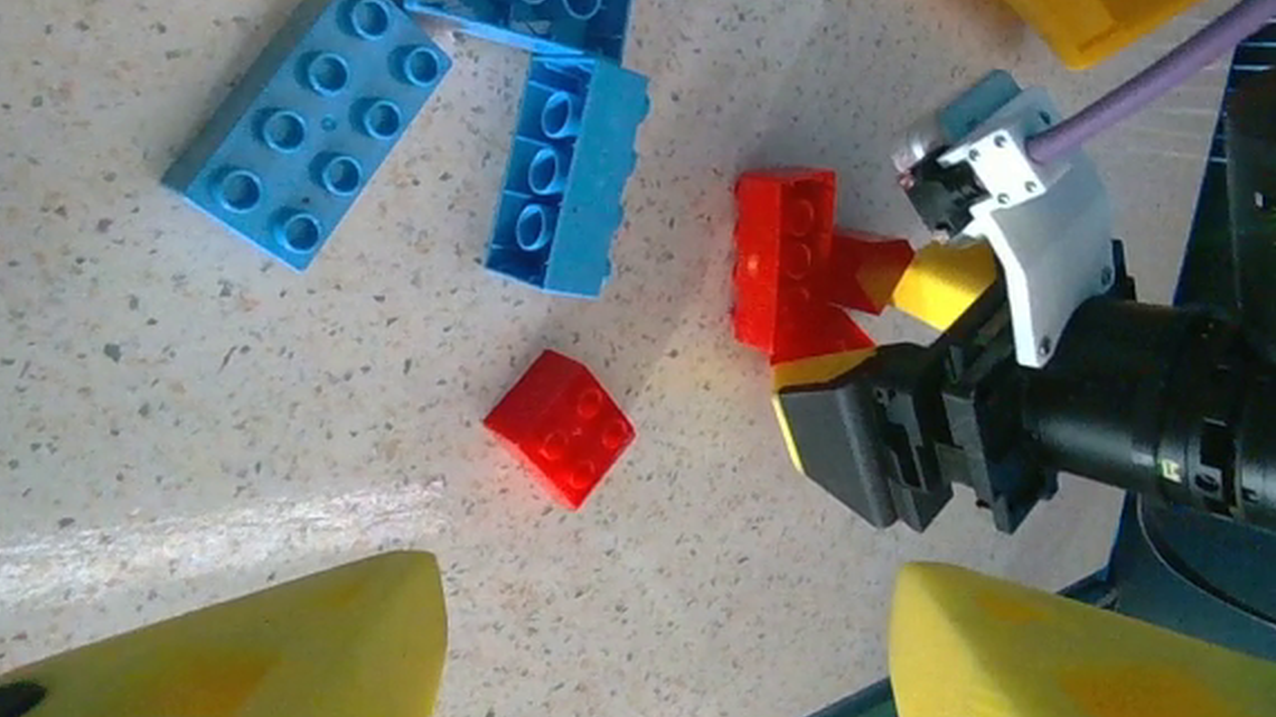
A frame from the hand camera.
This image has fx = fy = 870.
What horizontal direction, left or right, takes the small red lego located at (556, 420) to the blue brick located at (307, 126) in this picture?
left
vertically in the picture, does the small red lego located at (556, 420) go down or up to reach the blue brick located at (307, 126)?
up
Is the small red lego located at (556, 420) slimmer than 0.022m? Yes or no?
no
